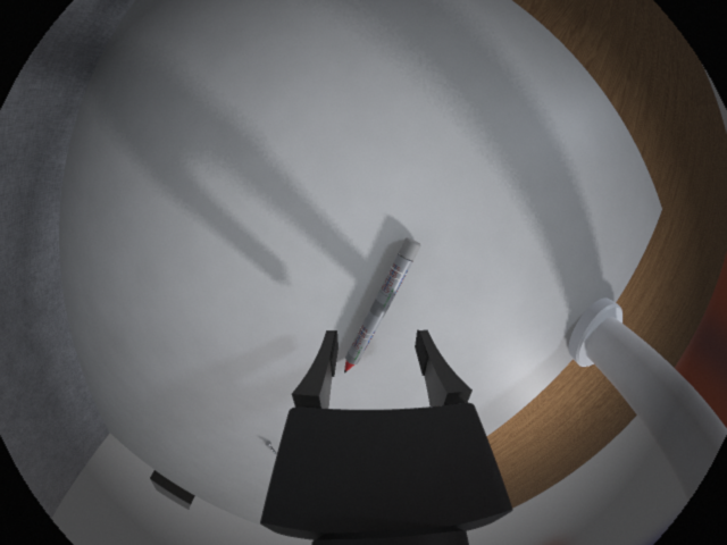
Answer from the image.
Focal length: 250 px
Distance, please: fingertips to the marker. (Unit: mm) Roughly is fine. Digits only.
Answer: 30
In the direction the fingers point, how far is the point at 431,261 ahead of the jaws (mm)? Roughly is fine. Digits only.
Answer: 29
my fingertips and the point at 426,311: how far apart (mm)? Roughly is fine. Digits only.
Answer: 52
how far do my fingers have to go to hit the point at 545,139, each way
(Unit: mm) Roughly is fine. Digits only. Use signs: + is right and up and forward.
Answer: [+146, +168, +29]
